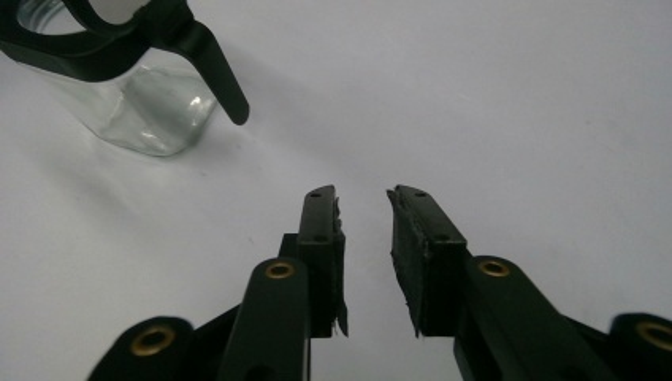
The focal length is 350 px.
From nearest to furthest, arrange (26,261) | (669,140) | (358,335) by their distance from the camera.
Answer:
(358,335) < (26,261) < (669,140)

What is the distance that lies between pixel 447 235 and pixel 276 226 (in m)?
0.130

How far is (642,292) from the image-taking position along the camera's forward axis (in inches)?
6.69

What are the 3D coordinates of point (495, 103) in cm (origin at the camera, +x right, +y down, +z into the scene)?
(10.6, -5.7, 22.7)

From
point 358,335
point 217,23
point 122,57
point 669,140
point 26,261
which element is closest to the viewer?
point 122,57

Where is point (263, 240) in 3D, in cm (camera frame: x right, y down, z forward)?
(-3.9, 2.7, 18.8)

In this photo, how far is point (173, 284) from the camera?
17.8cm

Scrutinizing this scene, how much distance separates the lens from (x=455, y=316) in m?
0.075

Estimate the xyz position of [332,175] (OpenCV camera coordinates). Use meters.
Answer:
(-0.002, -0.009, 0.206)

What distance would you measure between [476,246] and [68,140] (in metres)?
0.260

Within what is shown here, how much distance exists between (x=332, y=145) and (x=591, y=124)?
16.6 cm

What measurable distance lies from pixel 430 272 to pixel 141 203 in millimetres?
184

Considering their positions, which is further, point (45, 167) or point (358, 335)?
point (45, 167)

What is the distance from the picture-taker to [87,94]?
242mm

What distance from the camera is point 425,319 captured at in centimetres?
7.6

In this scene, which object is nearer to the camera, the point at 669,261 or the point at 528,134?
the point at 669,261

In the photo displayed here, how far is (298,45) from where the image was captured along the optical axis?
0.846 ft

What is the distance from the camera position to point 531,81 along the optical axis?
23.5 cm

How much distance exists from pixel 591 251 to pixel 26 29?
0.286 m

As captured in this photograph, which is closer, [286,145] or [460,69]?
[286,145]

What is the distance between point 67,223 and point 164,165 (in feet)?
0.200

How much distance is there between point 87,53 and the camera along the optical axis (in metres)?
0.135

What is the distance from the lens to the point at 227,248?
18.6cm
